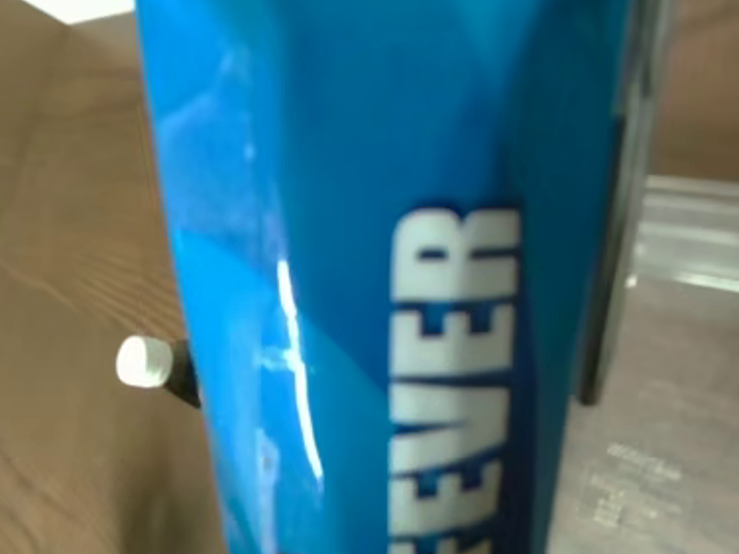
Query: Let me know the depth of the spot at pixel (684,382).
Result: approx. 0.294 meters
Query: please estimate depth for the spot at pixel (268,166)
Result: approx. 0.046 meters
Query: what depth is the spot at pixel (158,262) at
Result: approx. 0.608 meters
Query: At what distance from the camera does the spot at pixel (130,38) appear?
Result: approx. 0.759 meters
